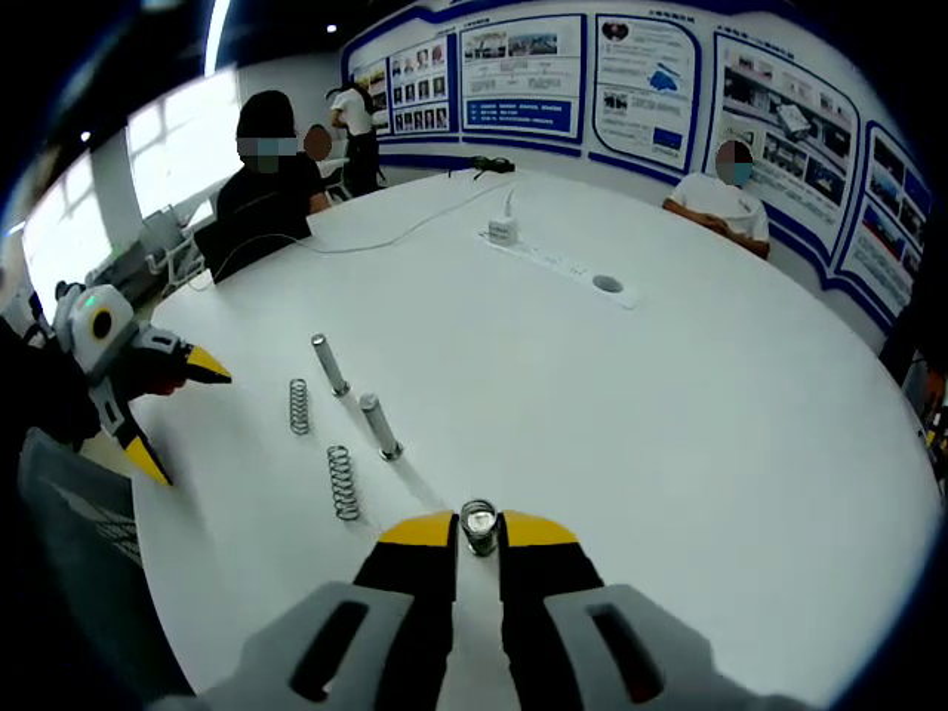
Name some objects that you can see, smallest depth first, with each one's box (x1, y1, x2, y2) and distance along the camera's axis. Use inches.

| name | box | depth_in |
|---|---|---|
| metal spring | [327, 444, 360, 521] | 7.0 |
| metal spring | [289, 378, 310, 435] | 9.4 |
| white power strip | [477, 228, 638, 310] | 14.0 |
| white power adapter | [489, 216, 517, 246] | 16.2 |

